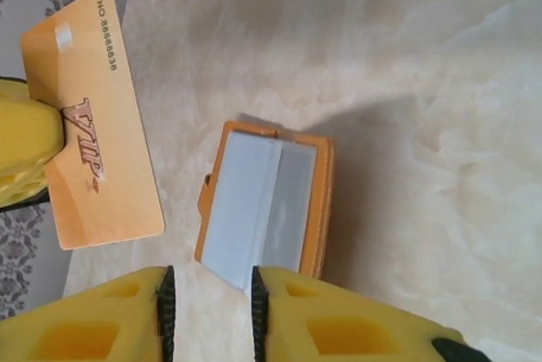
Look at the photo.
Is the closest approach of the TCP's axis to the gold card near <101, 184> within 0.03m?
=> No.
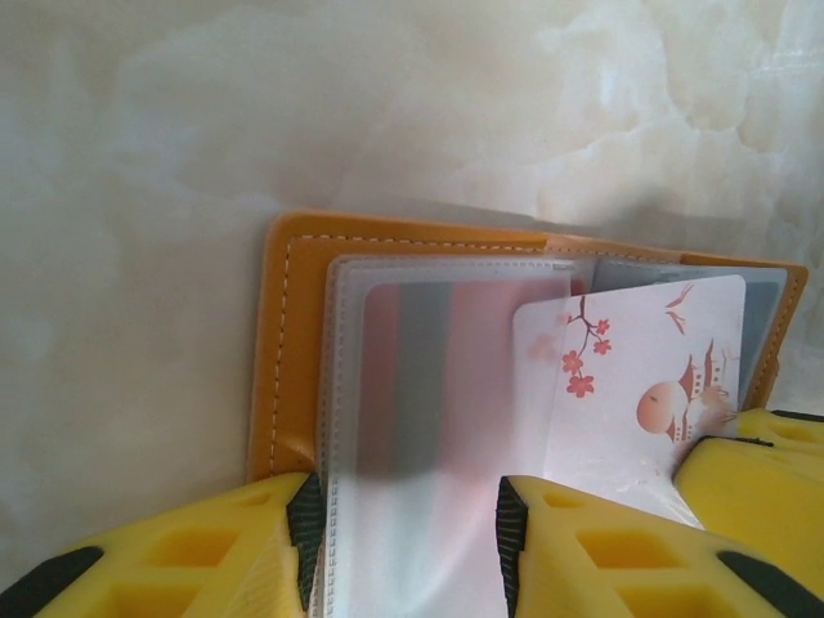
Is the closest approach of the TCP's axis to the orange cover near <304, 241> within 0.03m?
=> No.
